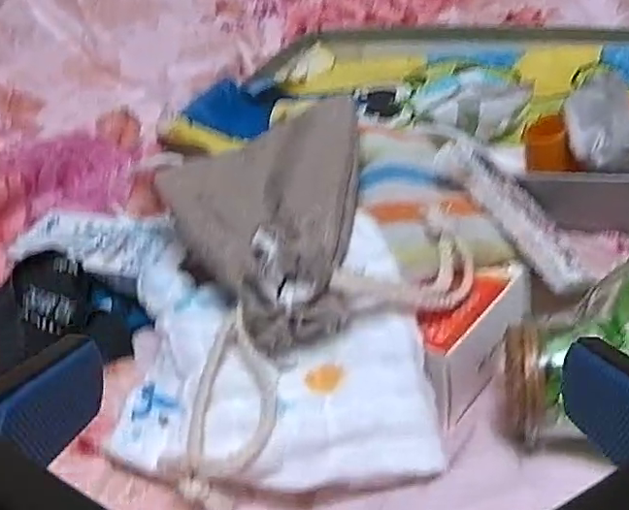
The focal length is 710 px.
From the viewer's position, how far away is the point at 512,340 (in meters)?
0.280

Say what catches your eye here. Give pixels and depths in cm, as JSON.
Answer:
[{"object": "white printed cloth", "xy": [314, 407], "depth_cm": 26.4}, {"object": "taupe drawstring pouch", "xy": [275, 213], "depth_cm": 29.6}, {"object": "shallow grey box", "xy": [624, 189], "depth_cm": 35.5}]

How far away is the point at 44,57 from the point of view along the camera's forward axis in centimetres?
61.8

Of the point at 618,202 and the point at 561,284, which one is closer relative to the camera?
the point at 561,284

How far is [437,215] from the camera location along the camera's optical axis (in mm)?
322

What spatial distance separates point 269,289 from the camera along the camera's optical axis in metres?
0.268

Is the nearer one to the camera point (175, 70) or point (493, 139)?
point (493, 139)

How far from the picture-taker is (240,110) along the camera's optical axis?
0.557 meters

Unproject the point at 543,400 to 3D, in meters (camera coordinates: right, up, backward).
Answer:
(0.087, -0.057, -0.263)

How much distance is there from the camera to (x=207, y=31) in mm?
723

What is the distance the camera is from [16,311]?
337 millimetres

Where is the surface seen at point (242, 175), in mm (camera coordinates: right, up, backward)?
(-36, 39, -353)

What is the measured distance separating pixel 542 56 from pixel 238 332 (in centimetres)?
42.3

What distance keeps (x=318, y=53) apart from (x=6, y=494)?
621mm

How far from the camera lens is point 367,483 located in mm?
261

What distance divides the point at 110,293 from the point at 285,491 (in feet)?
0.507

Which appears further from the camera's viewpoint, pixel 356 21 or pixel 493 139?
pixel 356 21

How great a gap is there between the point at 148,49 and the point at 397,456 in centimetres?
54.7
